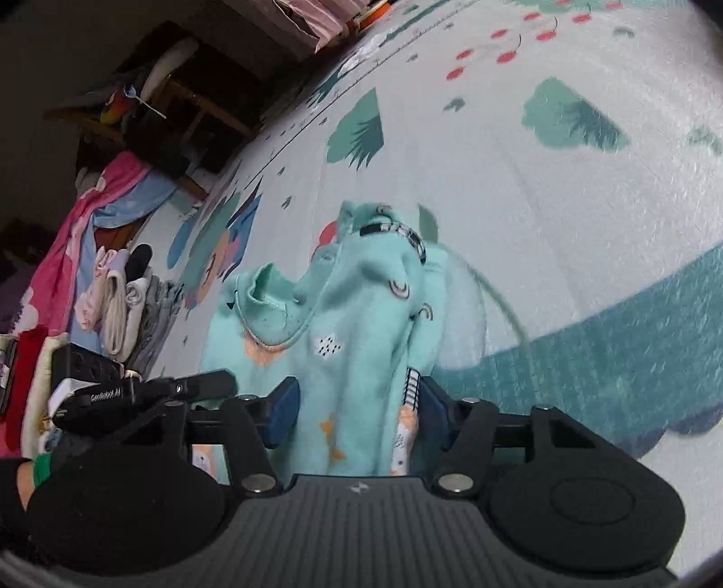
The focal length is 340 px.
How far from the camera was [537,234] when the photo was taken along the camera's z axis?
0.153 meters

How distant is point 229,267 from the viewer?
1.642 feet

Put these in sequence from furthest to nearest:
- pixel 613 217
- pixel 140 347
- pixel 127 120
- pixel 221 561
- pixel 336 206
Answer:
pixel 127 120 > pixel 140 347 > pixel 336 206 > pixel 613 217 > pixel 221 561

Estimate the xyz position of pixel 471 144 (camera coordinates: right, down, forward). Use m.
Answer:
(0.082, -0.120, 0.221)

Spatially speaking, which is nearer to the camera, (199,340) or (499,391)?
(499,391)

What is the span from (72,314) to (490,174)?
1079 mm

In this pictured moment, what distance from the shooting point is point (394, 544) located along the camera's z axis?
1.70 inches

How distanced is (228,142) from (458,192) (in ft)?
4.461

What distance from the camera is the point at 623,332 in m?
0.104

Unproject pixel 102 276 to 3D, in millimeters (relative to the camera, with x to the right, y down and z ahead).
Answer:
(-543, -62, 552)

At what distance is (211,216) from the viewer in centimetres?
87.7

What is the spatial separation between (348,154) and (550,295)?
302 mm

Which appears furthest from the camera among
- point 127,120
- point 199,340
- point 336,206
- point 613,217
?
point 127,120

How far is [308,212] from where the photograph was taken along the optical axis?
14.38 inches

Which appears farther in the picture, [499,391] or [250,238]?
[250,238]

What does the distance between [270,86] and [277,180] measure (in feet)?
3.145

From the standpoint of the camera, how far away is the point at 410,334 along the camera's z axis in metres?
0.151

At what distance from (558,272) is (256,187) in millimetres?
603

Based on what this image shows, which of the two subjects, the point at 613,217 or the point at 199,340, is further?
the point at 199,340

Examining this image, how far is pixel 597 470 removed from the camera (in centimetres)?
5.1

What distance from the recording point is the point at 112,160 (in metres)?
1.005

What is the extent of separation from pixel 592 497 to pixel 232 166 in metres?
1.296

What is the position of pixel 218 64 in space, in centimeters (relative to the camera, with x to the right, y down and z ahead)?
(-60.1, -102.0, 105.7)
